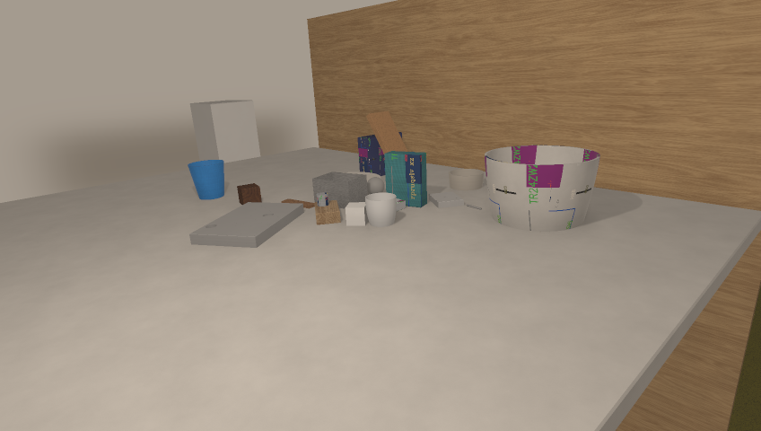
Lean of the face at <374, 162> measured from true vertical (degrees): 0
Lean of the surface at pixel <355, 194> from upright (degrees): 0
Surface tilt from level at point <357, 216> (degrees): 90
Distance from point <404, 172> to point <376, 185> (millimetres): 110
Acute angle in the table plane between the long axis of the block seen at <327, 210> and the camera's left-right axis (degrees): 81
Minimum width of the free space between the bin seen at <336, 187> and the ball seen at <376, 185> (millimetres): 26
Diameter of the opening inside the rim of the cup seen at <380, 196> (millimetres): 56
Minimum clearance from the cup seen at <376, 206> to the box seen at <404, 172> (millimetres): 86
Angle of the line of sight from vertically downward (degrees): 72
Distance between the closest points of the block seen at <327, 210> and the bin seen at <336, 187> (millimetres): 15
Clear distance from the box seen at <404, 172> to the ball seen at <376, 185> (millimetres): 44
